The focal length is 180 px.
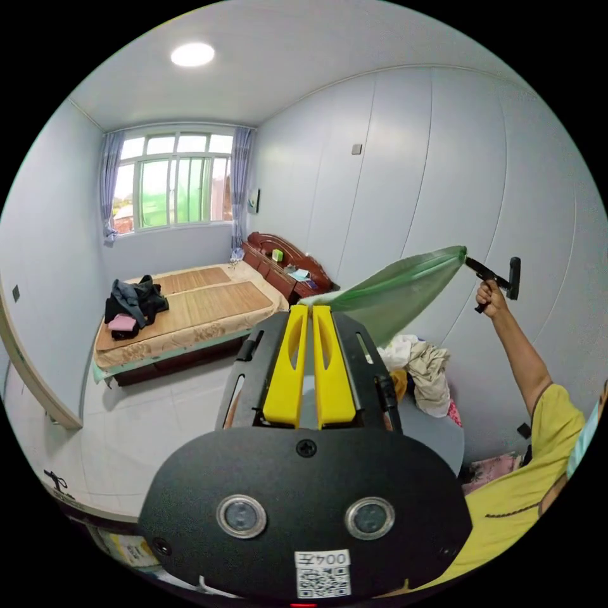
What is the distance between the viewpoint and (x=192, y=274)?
7.587 feet

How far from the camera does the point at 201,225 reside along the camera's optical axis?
2.625 m

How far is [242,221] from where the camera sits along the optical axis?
300.9 cm

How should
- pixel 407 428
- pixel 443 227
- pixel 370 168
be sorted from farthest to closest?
pixel 370 168 → pixel 443 227 → pixel 407 428

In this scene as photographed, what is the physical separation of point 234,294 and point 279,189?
1543 mm

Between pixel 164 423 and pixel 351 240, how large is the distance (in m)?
2.389

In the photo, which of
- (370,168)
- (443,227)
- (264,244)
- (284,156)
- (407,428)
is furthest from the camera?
(264,244)

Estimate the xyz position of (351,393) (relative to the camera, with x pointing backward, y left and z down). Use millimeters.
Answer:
(-69, -19, 36)

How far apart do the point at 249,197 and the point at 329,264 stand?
2.189 m

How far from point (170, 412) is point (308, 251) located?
88.23 inches

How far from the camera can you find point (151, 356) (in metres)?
1.241

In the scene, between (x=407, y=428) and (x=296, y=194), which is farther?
(x=296, y=194)

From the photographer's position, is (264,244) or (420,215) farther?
(264,244)

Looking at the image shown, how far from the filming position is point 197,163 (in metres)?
2.050

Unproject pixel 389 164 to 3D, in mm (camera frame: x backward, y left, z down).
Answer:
(-1001, -638, -1099)

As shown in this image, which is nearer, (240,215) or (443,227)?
(443,227)

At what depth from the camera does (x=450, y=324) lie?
100.0cm

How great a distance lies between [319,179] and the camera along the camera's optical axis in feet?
5.144

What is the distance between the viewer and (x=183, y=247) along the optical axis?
2.552 meters

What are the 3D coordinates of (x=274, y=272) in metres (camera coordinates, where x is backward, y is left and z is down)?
(-2.303, 0.415, -0.479)

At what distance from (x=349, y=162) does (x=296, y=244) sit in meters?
1.159

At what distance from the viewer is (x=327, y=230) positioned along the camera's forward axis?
5.625 feet

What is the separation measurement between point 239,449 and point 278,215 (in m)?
2.620
